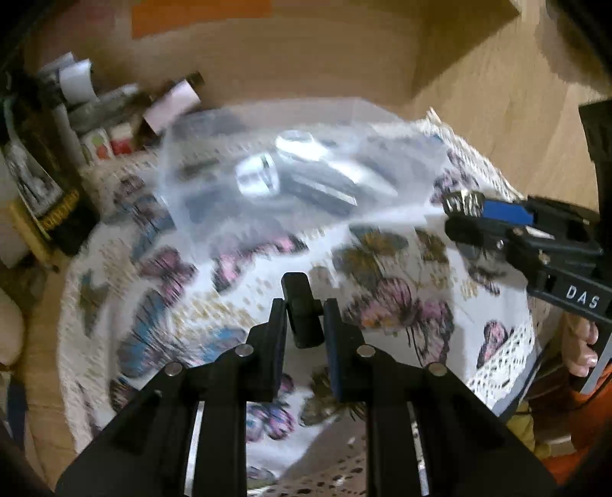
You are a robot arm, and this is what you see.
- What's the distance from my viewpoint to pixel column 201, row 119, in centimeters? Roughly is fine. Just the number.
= 22
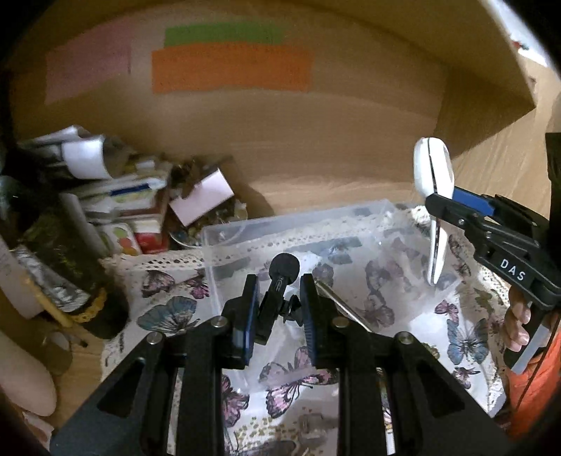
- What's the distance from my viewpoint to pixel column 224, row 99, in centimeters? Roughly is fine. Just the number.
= 23
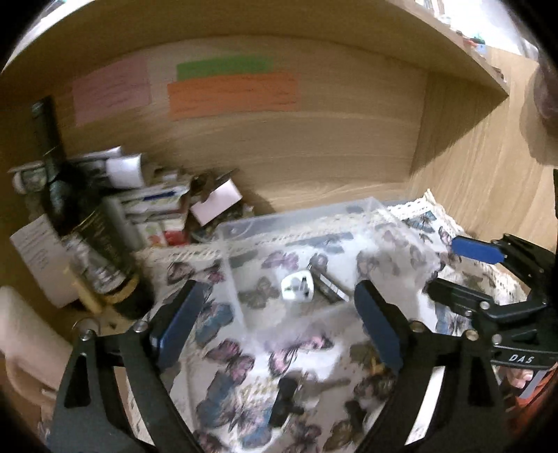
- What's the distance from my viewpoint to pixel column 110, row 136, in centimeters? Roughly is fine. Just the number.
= 24
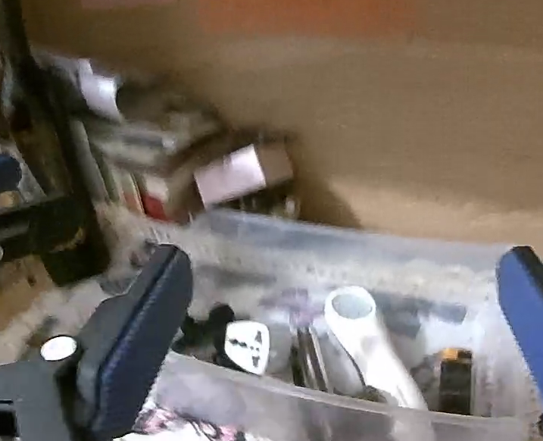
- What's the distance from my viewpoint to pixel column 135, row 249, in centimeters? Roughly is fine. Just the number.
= 46
